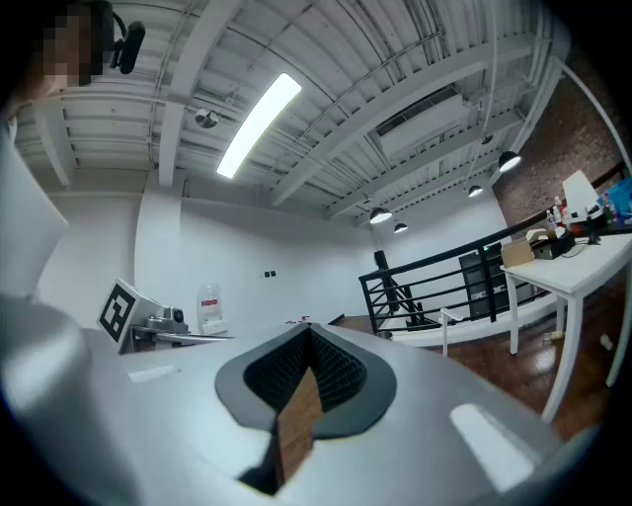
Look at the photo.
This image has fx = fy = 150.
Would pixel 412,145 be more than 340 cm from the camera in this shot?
No
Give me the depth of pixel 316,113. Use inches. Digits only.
61
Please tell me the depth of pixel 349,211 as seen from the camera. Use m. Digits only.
5.18
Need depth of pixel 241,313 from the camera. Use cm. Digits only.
202
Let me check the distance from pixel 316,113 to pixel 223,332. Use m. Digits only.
3.13
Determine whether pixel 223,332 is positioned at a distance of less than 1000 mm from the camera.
No
